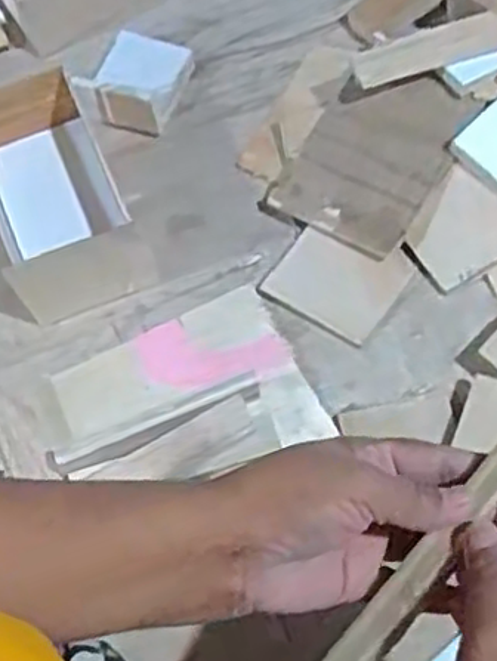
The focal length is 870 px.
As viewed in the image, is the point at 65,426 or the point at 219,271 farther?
the point at 219,271

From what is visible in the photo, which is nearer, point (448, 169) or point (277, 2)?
point (448, 169)

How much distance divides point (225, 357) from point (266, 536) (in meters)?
0.254

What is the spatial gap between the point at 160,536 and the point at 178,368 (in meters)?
0.253

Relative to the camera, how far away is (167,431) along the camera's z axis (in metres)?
0.554

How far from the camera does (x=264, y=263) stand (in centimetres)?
63.6

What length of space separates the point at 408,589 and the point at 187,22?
53.9 cm

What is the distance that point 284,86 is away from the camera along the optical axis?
0.714m

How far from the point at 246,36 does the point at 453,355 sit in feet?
1.089

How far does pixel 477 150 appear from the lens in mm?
623

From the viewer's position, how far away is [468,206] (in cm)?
62.0

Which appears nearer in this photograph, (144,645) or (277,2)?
(144,645)

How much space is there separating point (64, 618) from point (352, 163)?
0.410 meters

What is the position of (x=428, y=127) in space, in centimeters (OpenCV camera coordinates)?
(13.0, -14.6, 64.0)

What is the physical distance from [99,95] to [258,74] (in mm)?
128

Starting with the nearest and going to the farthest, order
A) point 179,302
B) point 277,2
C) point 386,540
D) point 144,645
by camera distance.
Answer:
point 386,540 → point 144,645 → point 179,302 → point 277,2

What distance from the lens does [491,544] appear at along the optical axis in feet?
1.158

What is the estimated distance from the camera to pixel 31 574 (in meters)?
0.336

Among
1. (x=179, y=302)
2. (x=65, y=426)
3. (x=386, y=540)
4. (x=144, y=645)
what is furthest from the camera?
(x=179, y=302)

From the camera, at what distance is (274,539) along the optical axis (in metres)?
0.348

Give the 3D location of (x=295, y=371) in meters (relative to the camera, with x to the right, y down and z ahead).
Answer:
(0.032, 0.028, 0.595)

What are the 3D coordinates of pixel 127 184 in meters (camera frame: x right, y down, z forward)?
(-0.091, -0.111, 0.690)

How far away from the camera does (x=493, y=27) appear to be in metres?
0.652
